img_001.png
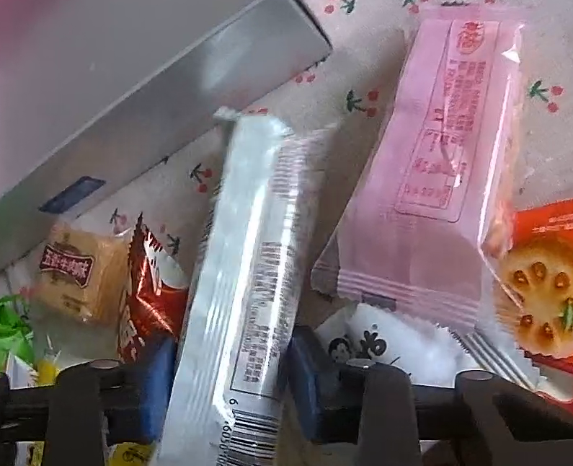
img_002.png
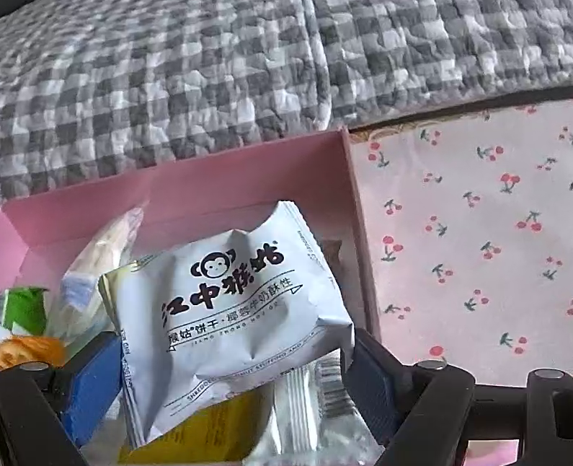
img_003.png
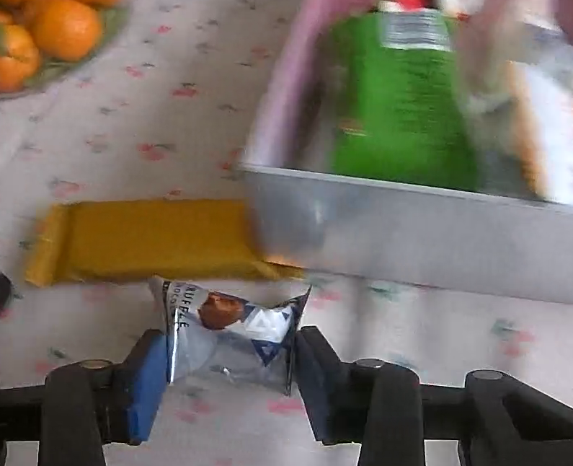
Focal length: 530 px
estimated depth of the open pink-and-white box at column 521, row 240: 0.144 metres
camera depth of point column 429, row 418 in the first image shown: 0.087 metres
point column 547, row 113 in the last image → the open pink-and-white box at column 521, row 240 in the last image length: 0.038 metres
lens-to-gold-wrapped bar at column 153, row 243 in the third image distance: 0.190 metres
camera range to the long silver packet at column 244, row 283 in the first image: 0.146 metres
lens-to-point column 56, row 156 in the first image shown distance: 0.189 metres
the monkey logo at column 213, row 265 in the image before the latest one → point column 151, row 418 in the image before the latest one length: 0.043 metres
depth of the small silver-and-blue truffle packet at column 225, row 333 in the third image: 0.135 metres
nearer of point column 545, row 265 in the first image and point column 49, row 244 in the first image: point column 545, row 265 in the first image
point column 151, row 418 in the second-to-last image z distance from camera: 0.119 metres
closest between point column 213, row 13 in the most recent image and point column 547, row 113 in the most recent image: point column 547, row 113 in the most recent image
